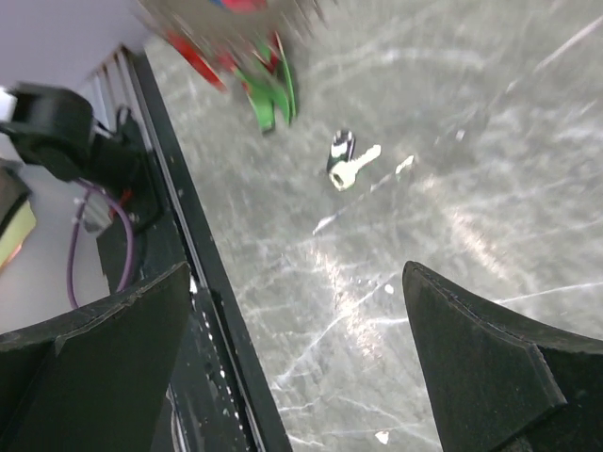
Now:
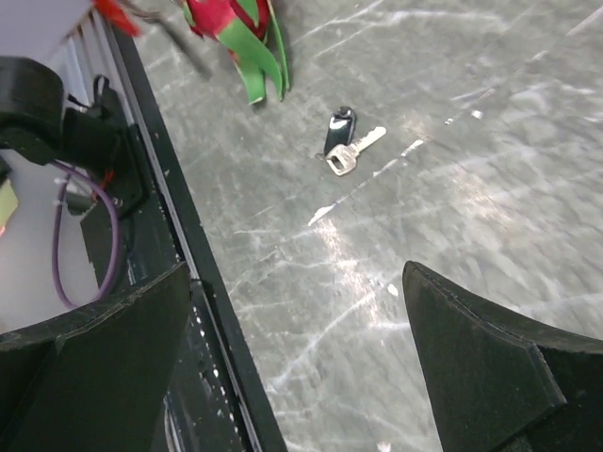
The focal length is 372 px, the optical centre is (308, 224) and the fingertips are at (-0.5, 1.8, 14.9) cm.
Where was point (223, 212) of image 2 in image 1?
[233, 225]
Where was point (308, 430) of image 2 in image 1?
[310, 424]
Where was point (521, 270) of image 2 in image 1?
[502, 267]
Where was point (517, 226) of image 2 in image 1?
[498, 229]
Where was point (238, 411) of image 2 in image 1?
[243, 412]
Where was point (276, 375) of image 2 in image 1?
[280, 373]
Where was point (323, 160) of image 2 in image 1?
[326, 176]
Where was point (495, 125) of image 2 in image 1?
[476, 143]
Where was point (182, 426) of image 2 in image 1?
[188, 427]
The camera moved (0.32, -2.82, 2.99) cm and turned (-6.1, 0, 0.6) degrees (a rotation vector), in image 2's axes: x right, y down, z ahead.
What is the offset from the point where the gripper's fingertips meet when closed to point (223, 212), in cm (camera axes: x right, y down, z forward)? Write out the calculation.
In image 1: (233, 225)
Lens distortion: small
Without the rotation = (233, 225) rotated by (6.1, 0, -0.6) degrees = (232, 186)
Parallax in y = 186 - 212 = -26 px
Pixels from centre = 186 - 224 = -38 px
Depth = (focal length * move down - pixels from centre * move ahead) / parallax = (372 * (-2.82) - (-38) * 2.99) / (-26) = (-1049.04 - (-113.62)) / (-26) = -935.42 / (-26) = 36.0 cm
Right of the camera = (x - centre x) * depth / focal length = (223 - 308) * 36.0 / 372 = -8.2 cm
Down from the camera = (y - centre y) * depth / focal length = (212 - 224) * 36.0 / 372 = -1.2 cm
Offset = (right, down, depth) - fingertips = (-8.2, -1.2, 36.0) - (-0.5, 1.8, 14.9) = (-7.7, -3.0, 21.1) cm
Between the fingers? no
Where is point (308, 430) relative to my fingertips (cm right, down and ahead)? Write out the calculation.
In image 1: (310, 424)
Lens distortion: small
Without the rotation = (310, 424) rotated by (6.1, 0, -0.6) degrees = (312, 376)
Parallax in y = 376 - 430 = -54 px
Pixels from centre = 376 - 224 = 152 px
Depth = (focal length * move down - pixels from centre * move ahead) / parallax = (372 * (-2.82) - 152 * 2.99) / (-54) = (-1049.04 - 454.48) / (-54) = -1503.52 / (-54) = 27.8 cm
Right of the camera: about 0.0 cm
Down from the camera: about 15.6 cm
Offset = (right, down, depth) - fingertips = (0.0, 15.6, 27.8) - (-0.5, 1.8, 14.9) = (0.5, 13.8, 12.9) cm
Between the fingers? no
